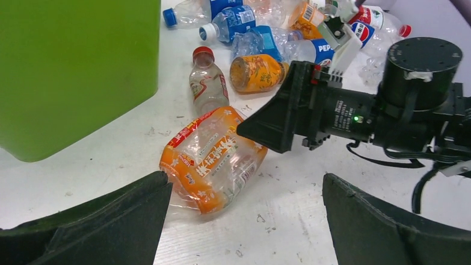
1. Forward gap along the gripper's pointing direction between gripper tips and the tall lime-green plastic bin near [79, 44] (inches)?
approximately 6.6 inches
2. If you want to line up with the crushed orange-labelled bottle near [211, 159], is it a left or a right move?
left
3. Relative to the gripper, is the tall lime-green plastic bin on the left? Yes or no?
yes
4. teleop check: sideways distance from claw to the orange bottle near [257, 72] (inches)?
right: 0.3 inches
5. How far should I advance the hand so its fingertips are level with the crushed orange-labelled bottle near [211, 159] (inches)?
approximately 5.4 inches
